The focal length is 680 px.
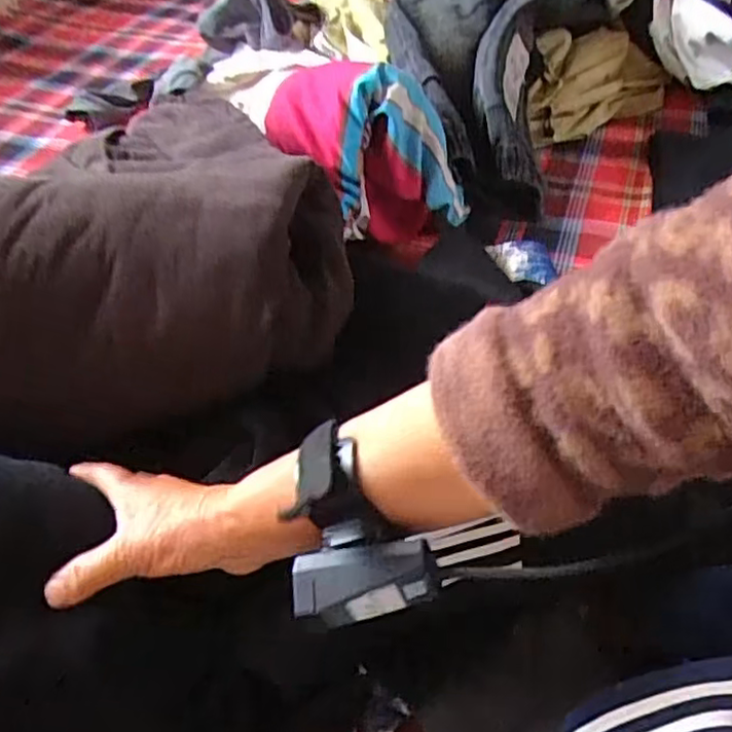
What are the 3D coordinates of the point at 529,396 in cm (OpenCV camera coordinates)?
(7.1, 1.3, 28.9)

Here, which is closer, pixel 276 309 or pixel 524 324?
pixel 524 324

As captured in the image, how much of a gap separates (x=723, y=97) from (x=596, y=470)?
88.1cm

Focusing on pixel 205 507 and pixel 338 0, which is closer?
pixel 205 507

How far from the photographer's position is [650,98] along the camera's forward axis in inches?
39.03

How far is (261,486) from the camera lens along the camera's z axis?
1.207ft

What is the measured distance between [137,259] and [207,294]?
4.8 centimetres

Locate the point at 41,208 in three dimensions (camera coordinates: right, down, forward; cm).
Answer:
(-20.5, -10.0, 45.5)

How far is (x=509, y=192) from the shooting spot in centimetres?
81.4

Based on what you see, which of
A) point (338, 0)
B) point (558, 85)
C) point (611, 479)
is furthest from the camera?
point (338, 0)

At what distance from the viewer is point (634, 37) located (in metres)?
1.017

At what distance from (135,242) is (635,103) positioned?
32.26 inches

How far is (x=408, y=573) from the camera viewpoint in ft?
1.050

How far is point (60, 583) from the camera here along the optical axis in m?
0.382

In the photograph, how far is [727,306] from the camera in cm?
22.7

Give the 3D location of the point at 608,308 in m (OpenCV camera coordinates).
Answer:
(0.097, -0.023, 0.267)

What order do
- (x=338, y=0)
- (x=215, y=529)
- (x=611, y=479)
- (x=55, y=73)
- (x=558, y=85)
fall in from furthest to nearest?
(x=55, y=73)
(x=338, y=0)
(x=558, y=85)
(x=215, y=529)
(x=611, y=479)

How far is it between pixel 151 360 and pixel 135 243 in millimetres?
79

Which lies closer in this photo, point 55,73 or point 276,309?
point 276,309

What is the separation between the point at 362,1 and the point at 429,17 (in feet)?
0.378

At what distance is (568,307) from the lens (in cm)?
28.8

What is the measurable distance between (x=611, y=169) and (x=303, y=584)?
2.527 ft

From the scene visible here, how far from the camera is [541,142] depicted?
0.945 meters
